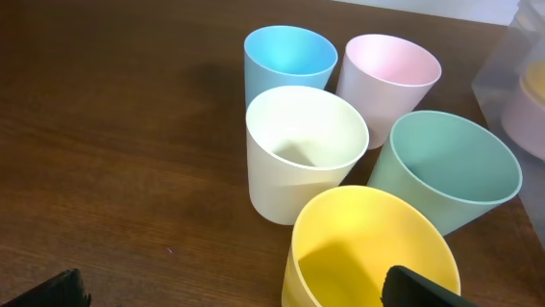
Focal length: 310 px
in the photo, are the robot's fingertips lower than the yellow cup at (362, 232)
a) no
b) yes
b) yes
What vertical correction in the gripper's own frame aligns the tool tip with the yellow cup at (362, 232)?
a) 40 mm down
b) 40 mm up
a) 40 mm down
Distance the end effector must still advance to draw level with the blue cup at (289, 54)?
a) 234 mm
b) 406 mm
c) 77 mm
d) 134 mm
a) 234 mm
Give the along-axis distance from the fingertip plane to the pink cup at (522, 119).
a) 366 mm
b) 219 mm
b) 219 mm
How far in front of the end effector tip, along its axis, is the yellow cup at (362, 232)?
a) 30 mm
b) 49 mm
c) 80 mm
c) 80 mm
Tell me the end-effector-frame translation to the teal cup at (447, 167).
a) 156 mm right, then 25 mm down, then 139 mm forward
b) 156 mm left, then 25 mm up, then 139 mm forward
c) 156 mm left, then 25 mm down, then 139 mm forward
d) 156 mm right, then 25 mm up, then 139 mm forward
a) 156 mm right, then 25 mm down, then 139 mm forward
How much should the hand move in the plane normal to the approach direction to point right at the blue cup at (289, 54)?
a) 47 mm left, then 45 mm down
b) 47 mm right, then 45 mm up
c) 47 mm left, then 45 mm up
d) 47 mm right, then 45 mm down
b) 47 mm right, then 45 mm up
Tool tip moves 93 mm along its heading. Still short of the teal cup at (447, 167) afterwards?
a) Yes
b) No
a) Yes
